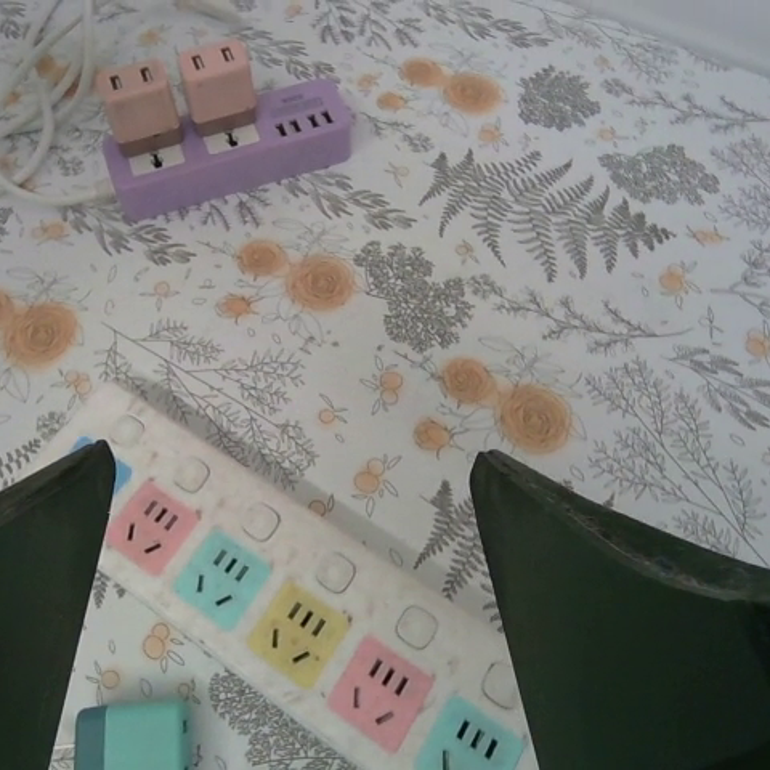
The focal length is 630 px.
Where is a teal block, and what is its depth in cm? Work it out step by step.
Pixel: (135, 735)
Endpoints: (76, 734), (188, 734)
Size in pixels = 188 − 76 = 112 px
True size ≈ 4.7 cm
Depth = focal length × true size / size in pixels = 630 × 4.7 / 112 = 26.4 cm
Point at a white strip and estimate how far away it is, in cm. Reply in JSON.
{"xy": [312, 594], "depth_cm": 28.3}
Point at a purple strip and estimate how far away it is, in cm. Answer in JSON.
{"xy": [263, 148], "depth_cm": 39.9}
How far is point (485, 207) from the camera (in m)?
0.409
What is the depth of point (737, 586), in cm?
7.0
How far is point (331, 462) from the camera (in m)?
0.340
